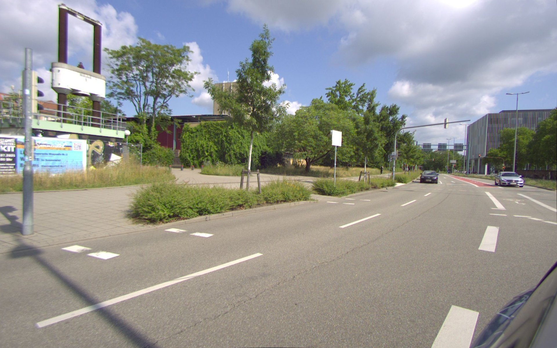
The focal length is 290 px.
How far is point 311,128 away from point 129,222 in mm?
22343

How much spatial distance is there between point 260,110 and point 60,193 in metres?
7.59

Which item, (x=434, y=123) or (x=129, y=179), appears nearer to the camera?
(x=129, y=179)

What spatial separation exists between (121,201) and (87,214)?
1796mm

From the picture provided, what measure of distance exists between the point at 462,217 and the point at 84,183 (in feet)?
46.7

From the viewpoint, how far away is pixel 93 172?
503 inches

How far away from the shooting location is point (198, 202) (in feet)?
26.0

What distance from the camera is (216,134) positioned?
3566 centimetres

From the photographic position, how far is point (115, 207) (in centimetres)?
845

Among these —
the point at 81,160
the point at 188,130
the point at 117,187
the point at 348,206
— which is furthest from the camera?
the point at 188,130

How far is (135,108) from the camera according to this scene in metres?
39.7

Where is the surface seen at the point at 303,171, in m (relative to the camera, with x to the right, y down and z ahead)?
(3.16, 0.05, 32.28)

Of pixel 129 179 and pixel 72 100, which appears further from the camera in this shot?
pixel 72 100

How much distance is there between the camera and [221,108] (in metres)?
10.5

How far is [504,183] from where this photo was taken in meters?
28.4

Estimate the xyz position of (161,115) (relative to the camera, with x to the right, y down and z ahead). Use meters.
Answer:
(-17.15, -8.09, 43.70)

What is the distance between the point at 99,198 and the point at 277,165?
93.8 ft

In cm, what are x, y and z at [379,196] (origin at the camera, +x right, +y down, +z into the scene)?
(561, 133, 1540)

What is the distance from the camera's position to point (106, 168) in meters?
13.6

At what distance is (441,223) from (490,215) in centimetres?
296

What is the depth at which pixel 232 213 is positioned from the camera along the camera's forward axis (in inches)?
335

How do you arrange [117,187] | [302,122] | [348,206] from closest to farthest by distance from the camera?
1. [348,206]
2. [117,187]
3. [302,122]

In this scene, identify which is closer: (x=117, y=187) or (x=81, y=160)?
(x=117, y=187)
